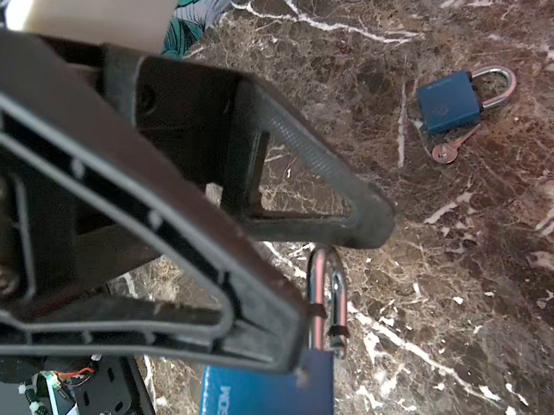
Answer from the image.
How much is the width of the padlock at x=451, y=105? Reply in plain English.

4.4 centimetres

